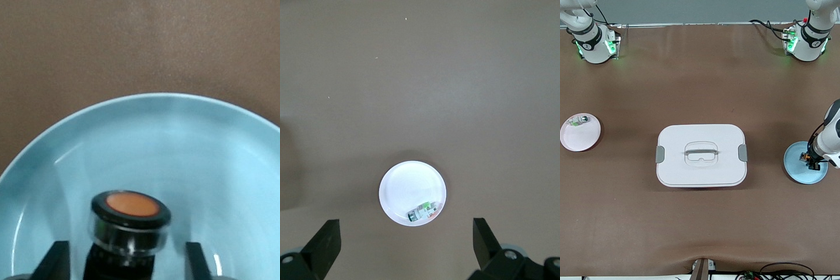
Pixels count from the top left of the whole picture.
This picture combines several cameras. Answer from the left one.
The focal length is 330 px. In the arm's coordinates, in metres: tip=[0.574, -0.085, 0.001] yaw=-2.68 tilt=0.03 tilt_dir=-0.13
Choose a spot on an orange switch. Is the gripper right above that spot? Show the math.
Orange switch: at (125, 256)
Going straight down, the gripper lands at: (126, 269)
Error right in the picture ~ 0.003 m
Error up in the picture ~ 0.019 m
Picture right, in the arm's axes = (cos(yaw), sin(yaw)) = (cos(-2.68), sin(-2.68)) = (-0.895, -0.445)
Picture up, in the arm's axes = (-sin(yaw), cos(yaw)) = (0.445, -0.895)
Move = error right * picture right + error up * picture up = 0.003 * (-0.895, -0.445) + 0.019 * (0.445, -0.895) = (0.006, -0.018) m
Target = tip + move = (0.574, -0.085) + (0.006, -0.018) = (0.580, -0.103) m
Distance to move = sqrt(0.006**2 + (-0.018)**2) = 0.019 m
Lined up (within 0.02 m)? 0.019 < 0.02, so yes
